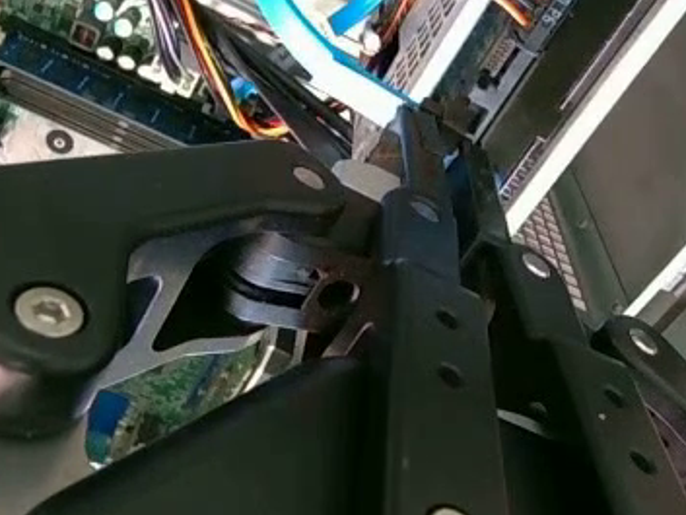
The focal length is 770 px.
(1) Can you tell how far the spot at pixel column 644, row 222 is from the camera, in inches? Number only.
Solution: 10.0
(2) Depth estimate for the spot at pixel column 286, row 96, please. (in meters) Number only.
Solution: 0.274
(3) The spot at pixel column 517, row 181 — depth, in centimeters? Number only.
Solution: 20.0
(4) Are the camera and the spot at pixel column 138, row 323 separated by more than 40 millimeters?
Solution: yes
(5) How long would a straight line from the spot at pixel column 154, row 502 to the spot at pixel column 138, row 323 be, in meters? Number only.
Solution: 0.034
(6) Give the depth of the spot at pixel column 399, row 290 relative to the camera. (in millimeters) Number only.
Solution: 94
